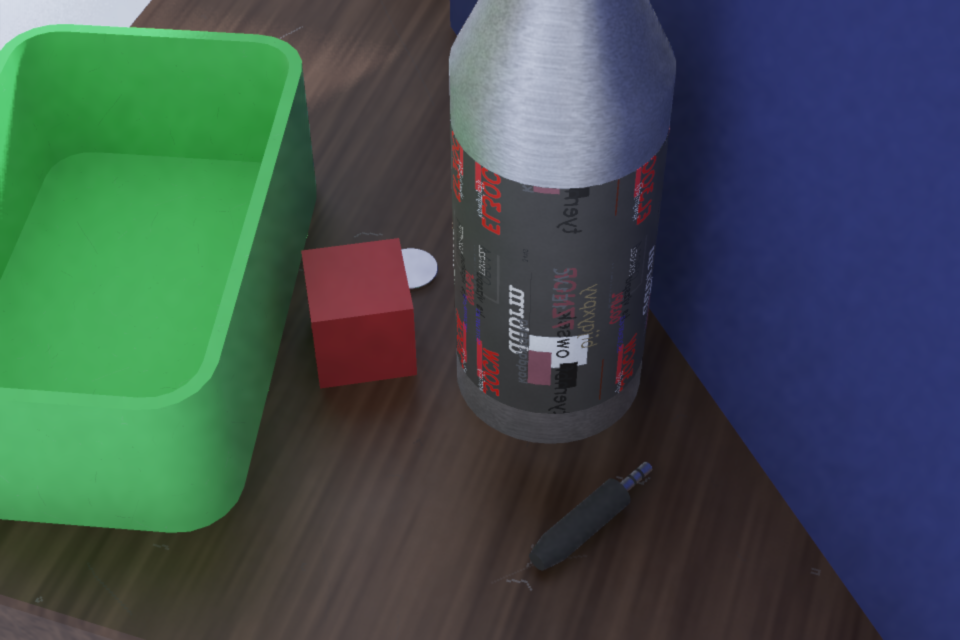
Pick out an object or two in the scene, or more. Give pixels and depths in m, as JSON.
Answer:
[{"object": "block", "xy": [360, 312], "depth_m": 0.460}]

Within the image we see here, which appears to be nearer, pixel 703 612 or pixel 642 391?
pixel 703 612

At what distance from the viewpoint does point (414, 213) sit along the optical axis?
536mm

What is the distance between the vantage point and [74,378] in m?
0.480

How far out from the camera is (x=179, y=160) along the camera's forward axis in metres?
0.552

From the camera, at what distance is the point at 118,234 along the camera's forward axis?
52.5cm

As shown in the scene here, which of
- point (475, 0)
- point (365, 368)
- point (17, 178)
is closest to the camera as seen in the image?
point (365, 368)

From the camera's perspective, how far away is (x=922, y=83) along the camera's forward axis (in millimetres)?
320

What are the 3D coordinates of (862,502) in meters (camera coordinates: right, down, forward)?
(0.105, 0.050, 0.404)

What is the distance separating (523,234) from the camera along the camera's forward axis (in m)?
0.400

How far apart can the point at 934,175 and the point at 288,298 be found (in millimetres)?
243

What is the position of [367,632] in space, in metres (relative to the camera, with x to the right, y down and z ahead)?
(-0.032, 0.089, 0.420)

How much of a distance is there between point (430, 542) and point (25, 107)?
0.718ft

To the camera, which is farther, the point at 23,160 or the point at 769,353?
the point at 23,160

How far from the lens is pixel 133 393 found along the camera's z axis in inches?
18.73

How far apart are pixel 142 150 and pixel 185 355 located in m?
0.104

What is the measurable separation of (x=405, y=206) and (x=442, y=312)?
0.179 feet

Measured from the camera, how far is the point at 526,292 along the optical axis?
0.416 metres
